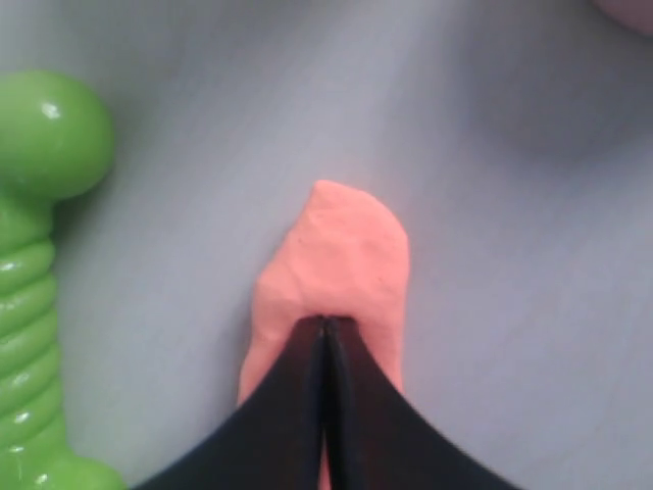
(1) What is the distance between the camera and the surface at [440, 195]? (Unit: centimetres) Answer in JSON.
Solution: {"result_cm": 13.1}
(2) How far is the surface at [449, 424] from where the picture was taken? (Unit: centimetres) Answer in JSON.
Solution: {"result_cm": 13.6}
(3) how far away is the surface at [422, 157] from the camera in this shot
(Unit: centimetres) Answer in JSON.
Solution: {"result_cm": 13.0}
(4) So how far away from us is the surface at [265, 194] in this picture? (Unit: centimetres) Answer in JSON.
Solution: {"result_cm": 13.6}
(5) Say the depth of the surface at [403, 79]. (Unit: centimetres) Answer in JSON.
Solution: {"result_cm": 12.9}
